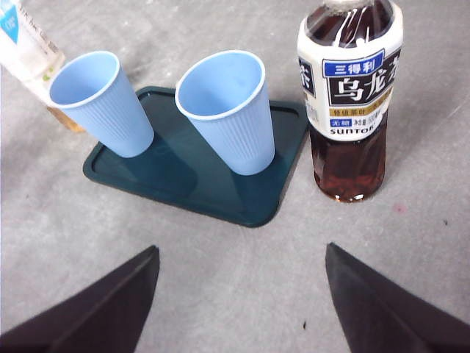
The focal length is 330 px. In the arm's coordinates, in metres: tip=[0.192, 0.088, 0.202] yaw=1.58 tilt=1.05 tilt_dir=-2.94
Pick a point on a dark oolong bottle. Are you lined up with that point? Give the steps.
Dark oolong bottle: at (352, 103)
Where the gripper would land if it went straight down: (313, 346)
Error right in the image ≈ 0.058 m
Error up in the image ≈ 0.107 m
Image right, in the arm's axes = (cos(yaw), sin(yaw)) = (cos(1.58), sin(1.58)) = (-0.009, 1.000)
Image up, in the arm's axes = (-sin(yaw), cos(yaw)) = (-1.000, -0.009)
Move = error right · image right + error up · image up = 0.058 · (-0.009, 1.000) + 0.107 · (-1.000, -0.009) = (-0.108, 0.057) m
New position = tip + move = (0.192, 0.088) + (-0.108, 0.057) = (0.084, 0.145) m
Length of the move = √((-0.108)² + 0.057²) = 0.122 m
Lined up (within 0.02 m)? 0.122 ≥ 0.02, so no
